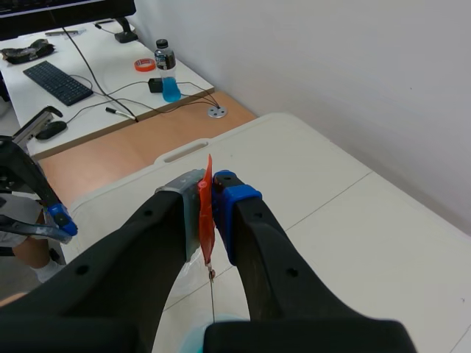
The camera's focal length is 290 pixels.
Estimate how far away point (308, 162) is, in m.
0.597
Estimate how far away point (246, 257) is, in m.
0.088
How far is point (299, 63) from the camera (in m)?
0.790
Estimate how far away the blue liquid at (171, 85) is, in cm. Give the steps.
Actual size ~ 9.1 cm
Endpoints: (171, 77), (171, 101)
Size in pixels = 101 - 77 = 24 px
Depth = focal length * actual size / size in pixels = 290 * 9.1 / 24 = 110.0 cm
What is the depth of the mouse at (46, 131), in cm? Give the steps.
Actual size ~ 9.8 cm
Endpoints: (37, 138), (63, 122)
Size in pixels = sqrt((63 - 37)**2 + (138 - 122)**2) = 31 px
Depth = focal length * actual size / size in pixels = 290 * 9.8 / 31 = 91.7 cm
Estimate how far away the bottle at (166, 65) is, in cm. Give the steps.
Actual size ~ 22.8 cm
Endpoints: (161, 39), (174, 101)
Size in pixels = sqrt((174 - 161)**2 + (101 - 39)**2) = 63 px
Depth = focal length * actual size / size in pixels = 290 * 22.8 / 63 = 105.0 cm
